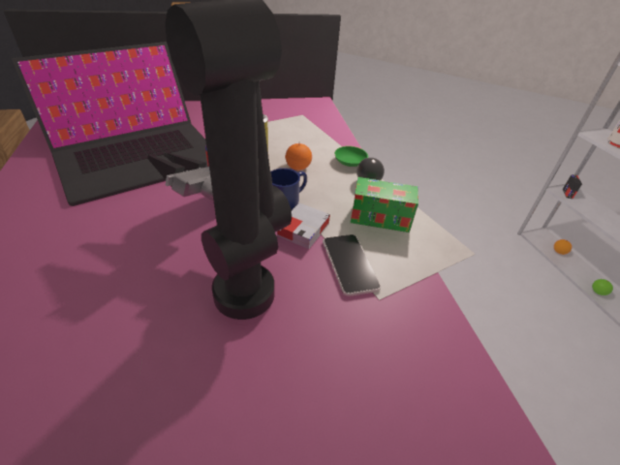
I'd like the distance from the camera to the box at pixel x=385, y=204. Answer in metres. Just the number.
0.758
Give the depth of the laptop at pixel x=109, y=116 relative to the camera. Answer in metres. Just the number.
0.980
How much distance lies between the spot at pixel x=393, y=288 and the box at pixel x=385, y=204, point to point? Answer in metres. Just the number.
0.175
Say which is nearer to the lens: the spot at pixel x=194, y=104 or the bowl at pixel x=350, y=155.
bowl at pixel x=350, y=155
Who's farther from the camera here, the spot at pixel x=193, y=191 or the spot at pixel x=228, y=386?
spot at pixel x=193, y=191
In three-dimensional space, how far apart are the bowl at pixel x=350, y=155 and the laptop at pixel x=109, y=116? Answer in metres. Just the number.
0.634
